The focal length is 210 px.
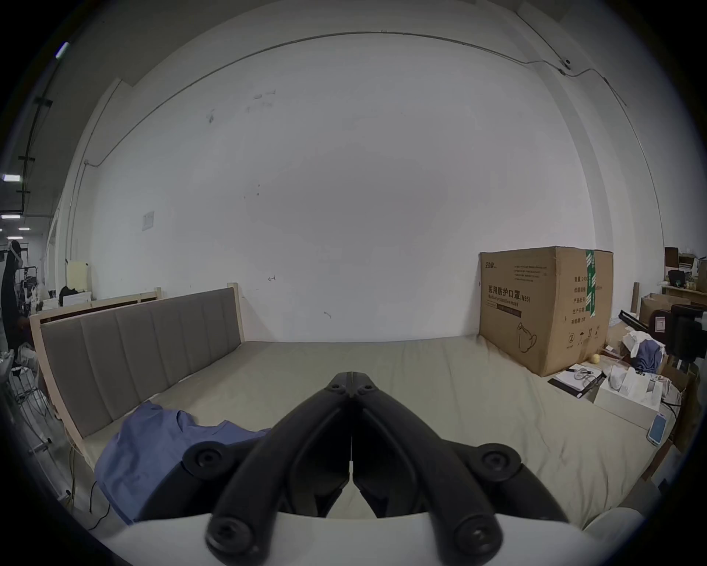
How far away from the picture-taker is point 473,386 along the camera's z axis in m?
0.60

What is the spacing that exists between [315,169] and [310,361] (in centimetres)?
106.8

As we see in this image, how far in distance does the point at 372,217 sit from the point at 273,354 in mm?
919

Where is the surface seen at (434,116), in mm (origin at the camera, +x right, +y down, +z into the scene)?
(540, -1120, 1039)

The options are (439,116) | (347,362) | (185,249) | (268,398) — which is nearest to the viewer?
(268,398)

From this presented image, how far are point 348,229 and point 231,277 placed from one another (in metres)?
0.81

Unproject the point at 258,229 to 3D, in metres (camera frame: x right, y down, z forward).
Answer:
(-0.588, -0.333, 1.175)

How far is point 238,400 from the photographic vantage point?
0.57 meters

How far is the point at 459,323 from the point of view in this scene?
3.748 ft

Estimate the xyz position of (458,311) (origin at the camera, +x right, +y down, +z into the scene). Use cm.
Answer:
(62.1, 16.7, 113.8)

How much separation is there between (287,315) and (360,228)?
668 mm

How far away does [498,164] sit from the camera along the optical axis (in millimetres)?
1033

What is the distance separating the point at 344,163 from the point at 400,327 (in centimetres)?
101.6

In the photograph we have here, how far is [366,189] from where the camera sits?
1119 millimetres

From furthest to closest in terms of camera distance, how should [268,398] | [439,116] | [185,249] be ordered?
[185,249] > [439,116] > [268,398]

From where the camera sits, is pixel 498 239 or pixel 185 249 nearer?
pixel 498 239

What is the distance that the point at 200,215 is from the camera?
1191mm

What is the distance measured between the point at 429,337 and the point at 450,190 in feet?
2.91

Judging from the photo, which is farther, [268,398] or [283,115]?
[283,115]

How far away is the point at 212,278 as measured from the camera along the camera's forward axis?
1.22m

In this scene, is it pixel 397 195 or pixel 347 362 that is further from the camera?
pixel 397 195

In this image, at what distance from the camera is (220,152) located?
114.6 centimetres

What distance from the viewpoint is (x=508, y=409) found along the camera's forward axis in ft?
1.41
